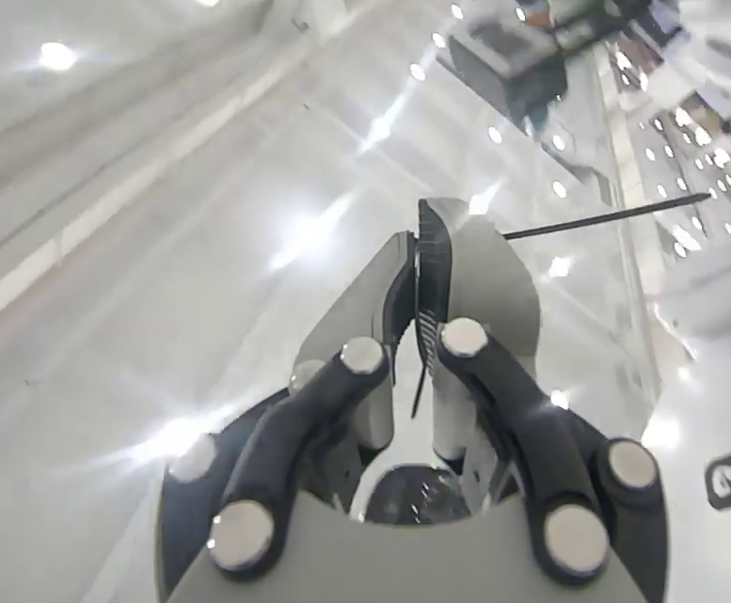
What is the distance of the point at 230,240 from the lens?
3.848 metres

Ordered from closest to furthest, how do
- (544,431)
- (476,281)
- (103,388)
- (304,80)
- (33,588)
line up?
(544,431)
(476,281)
(33,588)
(103,388)
(304,80)

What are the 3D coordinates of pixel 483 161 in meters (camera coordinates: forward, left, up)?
(5.309, -1.498, 1.710)

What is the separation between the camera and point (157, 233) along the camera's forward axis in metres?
3.652

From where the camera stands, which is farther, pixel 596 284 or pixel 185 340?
pixel 596 284

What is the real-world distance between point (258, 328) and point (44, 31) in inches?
111.98

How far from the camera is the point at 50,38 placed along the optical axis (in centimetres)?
324.3

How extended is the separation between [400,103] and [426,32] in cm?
148.4

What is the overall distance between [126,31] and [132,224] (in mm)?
1663

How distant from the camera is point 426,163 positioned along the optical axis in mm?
4940

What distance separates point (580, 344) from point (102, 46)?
5400 millimetres

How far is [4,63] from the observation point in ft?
9.998

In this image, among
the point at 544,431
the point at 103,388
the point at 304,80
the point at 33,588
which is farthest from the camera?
the point at 304,80

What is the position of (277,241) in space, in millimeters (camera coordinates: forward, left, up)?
(3990, 740, 525)

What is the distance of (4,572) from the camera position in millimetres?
2647

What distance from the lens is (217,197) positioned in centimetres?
393.4

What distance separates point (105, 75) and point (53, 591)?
3495 mm

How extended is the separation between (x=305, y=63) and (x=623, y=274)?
15.122 feet

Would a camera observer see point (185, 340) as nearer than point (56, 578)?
No

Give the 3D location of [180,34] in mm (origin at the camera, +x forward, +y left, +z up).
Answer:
(3798, 1660, 2377)

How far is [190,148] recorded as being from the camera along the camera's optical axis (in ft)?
12.893

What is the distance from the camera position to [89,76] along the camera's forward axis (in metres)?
3.346
